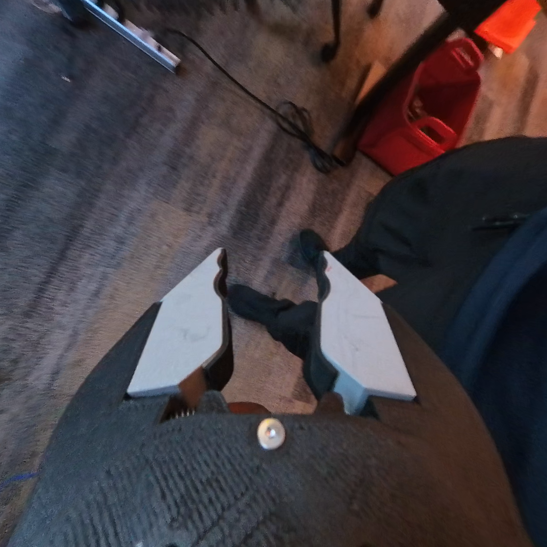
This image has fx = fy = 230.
Report the depth value at the carpet located at <118, 207>.
[1] 7.8 centimeters
[2] 16.7 centimeters
[3] 35.7 centimeters
[4] 76.1 centimeters
4
what is distance of the furniture leg located at <379, 97> to the camera
[1] 158.8 centimeters
[2] 94.0 centimeters
2
What's the camera's distance to the point at <92, 156>?
[1] 7.2 centimeters
[2] 73.9 centimeters
[3] 15.7 centimeters
[4] 34.0 centimeters
2
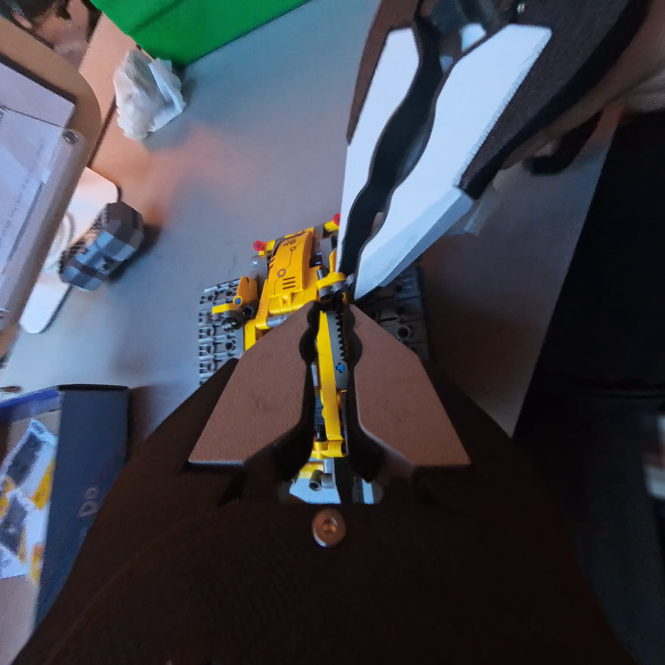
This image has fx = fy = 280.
Report the depth value at the point at <420, 126>.
[1] 11.8 centimeters
[2] 3.7 centimeters
[3] 6.6 centimeters
1
what is distance of the point at <542, 12> to the camera
[1] 14.8 centimeters
[2] 1.9 centimeters
[3] 7.5 centimeters
[4] 3.8 centimeters
3
What's the camera's distance to the yellow boom located at <327, 366>?
[1] 75.1 centimeters
[2] 24.0 centimeters
[3] 13.6 centimeters
[4] 42.4 centimeters
3
